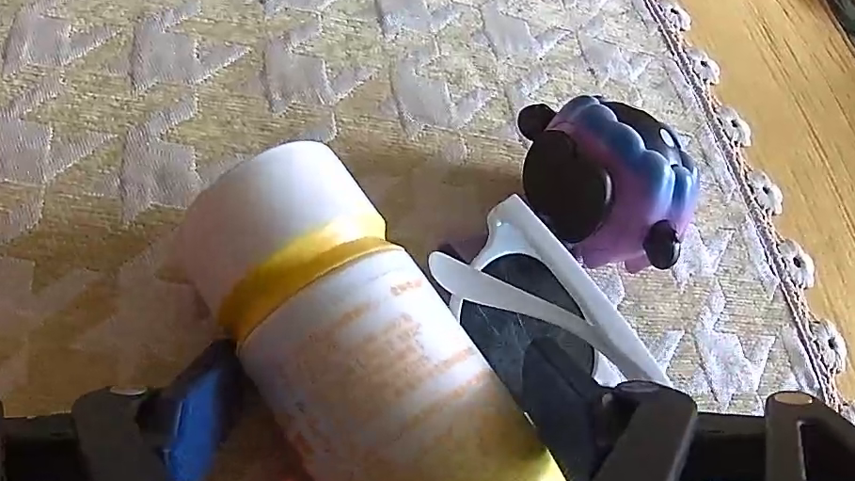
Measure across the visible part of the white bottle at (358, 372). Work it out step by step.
Actual span ≈ 4.0 cm
Edges: (281, 426), (449, 311)
Span in the image = sqrt((449 - 281)^2 + (426 - 311)^2) = 204 px
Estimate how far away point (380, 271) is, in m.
0.137
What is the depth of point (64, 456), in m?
0.085
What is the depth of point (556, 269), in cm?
17.1
